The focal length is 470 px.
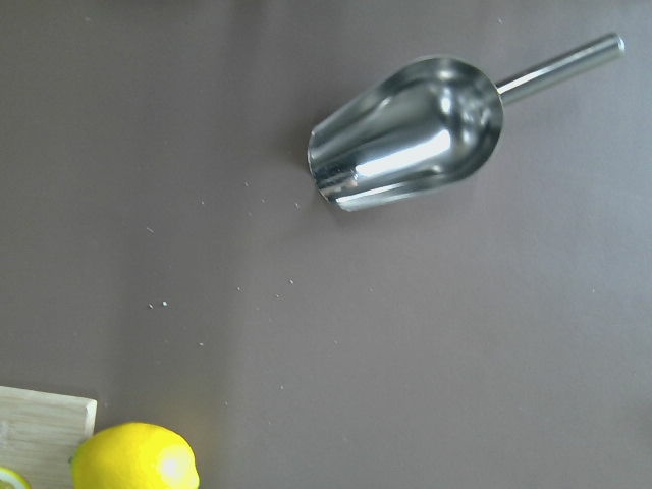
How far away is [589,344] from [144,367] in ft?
1.217

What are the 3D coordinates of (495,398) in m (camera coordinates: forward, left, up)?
(0.395, -0.141, -0.131)

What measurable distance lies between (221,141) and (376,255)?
0.156 m

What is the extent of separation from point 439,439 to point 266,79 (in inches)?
12.96

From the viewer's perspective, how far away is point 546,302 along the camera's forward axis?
39.6cm

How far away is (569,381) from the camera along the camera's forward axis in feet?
1.308

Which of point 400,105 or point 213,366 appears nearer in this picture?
point 400,105

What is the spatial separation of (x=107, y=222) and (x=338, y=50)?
23.3 cm

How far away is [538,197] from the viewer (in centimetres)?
39.4

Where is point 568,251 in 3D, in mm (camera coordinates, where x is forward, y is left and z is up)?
(396, -203, -7)

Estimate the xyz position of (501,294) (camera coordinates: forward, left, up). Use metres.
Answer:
(0.394, -0.146, -0.043)

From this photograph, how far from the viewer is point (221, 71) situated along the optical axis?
0.379 meters

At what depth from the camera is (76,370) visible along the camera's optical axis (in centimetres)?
37.8

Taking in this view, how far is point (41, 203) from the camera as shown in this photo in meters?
0.374

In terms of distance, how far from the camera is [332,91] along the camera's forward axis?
385mm

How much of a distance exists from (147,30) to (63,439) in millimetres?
330

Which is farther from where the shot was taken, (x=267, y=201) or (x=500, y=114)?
(x=267, y=201)

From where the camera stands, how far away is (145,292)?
0.379 meters

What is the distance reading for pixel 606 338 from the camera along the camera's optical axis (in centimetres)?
39.9

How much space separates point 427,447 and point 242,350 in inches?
6.83
